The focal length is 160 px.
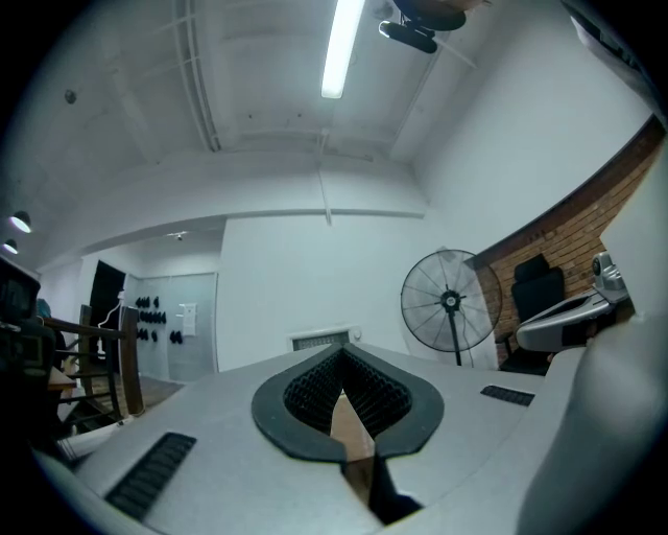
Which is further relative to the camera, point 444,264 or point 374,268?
point 374,268

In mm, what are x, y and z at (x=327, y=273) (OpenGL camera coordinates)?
(-85, -56, -1360)

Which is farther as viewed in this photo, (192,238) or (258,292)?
(192,238)

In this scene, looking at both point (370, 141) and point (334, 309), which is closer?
point (334, 309)

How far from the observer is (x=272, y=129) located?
1.431 m

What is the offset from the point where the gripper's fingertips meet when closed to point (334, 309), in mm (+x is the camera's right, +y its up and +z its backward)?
(-29, -300, -1154)

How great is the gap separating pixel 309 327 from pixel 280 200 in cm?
125.0

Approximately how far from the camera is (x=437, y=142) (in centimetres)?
151.7

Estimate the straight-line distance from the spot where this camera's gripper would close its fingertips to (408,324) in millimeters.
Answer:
1233

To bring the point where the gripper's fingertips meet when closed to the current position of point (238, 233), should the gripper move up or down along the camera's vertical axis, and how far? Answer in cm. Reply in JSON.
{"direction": "up", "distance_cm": 36.8}

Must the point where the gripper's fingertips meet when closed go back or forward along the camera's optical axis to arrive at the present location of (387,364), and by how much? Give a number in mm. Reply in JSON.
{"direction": "back", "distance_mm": 30}

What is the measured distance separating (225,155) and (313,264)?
1962 millimetres

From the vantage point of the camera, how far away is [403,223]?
173.1cm

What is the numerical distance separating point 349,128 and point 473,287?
2.187m

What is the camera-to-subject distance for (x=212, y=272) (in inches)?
106.65

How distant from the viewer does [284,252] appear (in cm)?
135.4

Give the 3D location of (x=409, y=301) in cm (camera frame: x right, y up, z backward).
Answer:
(58.1, -27.8, -118.3)

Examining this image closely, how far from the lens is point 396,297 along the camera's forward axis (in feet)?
4.592

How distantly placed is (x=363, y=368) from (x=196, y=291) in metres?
3.935

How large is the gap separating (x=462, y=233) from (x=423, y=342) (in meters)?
1.272

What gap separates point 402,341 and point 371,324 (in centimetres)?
33.9

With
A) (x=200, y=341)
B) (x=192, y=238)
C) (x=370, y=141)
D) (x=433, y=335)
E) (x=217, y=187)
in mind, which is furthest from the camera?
(x=192, y=238)

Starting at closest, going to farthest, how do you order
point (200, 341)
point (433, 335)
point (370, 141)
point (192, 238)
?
point (433, 335)
point (370, 141)
point (200, 341)
point (192, 238)

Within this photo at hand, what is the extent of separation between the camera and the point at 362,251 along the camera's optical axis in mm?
1497

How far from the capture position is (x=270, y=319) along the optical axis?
3.761 feet

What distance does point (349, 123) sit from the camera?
154.4cm

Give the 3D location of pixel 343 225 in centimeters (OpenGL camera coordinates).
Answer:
(6.9, 42.2, -156.3)
